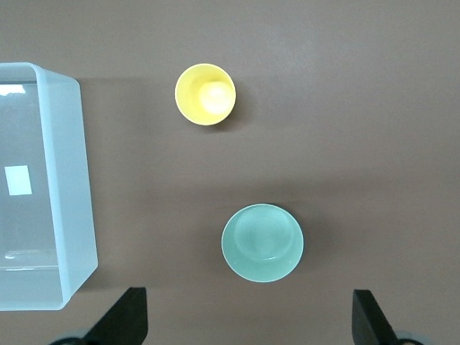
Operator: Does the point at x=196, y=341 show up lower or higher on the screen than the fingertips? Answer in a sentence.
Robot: The point at x=196, y=341 is lower in the photo.
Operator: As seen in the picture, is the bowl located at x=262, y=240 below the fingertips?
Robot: No.
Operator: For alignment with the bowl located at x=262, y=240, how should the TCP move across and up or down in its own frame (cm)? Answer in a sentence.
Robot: It's 1 cm to the left and 9 cm down in the gripper's frame.
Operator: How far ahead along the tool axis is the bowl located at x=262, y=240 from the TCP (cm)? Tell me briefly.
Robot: Roughly 37 cm.
